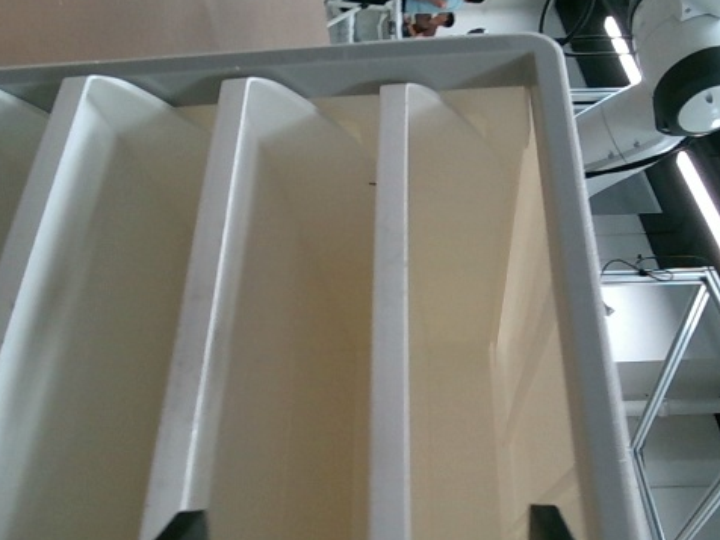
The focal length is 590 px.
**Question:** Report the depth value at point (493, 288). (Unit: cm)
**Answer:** 35.7

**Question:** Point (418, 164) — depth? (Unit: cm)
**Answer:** 27.9

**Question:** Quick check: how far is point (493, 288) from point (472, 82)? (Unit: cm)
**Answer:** 14.2

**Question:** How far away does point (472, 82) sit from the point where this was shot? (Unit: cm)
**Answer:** 25.4

